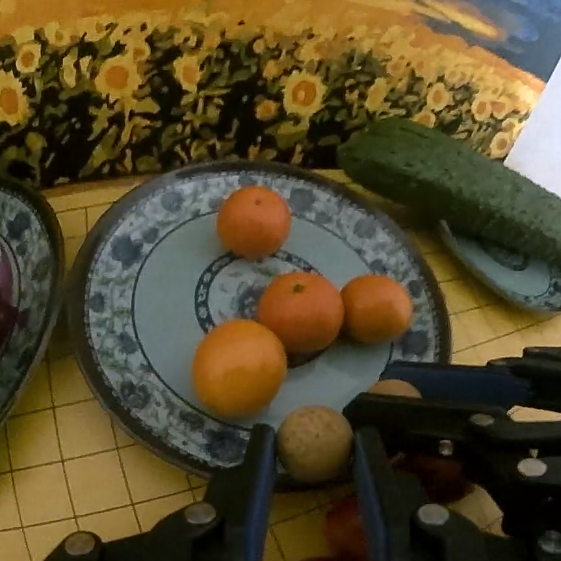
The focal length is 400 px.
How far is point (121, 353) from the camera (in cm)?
14.6
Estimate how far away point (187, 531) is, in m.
0.073
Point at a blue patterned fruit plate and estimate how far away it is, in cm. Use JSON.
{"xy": [113, 296], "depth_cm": 15.8}
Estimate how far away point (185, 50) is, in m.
0.163
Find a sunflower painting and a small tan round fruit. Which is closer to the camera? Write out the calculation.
Sunflower painting: at (197, 55), depth ≈ 16.8 cm
Small tan round fruit: at (314, 443), depth ≈ 11.4 cm
Comparison: 11.4 < 16.8
Answer: small tan round fruit
